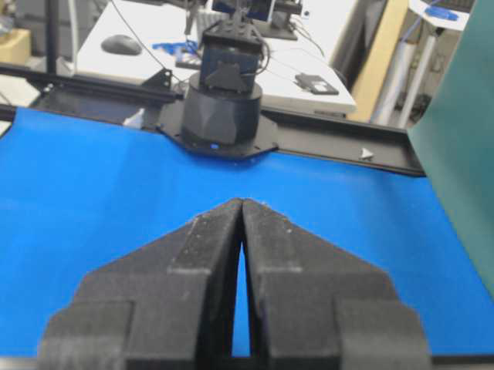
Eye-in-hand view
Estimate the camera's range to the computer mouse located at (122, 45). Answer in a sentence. The computer mouse located at (122, 45) appears at a camera distance of 1065 mm.
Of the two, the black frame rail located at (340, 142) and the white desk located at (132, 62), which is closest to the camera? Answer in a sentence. In this photo, of the black frame rail located at (340, 142) and the white desk located at (132, 62), the one closer to the camera is the black frame rail.
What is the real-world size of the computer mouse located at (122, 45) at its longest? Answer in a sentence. The maximum extent of the computer mouse located at (122, 45) is roughly 80 mm.
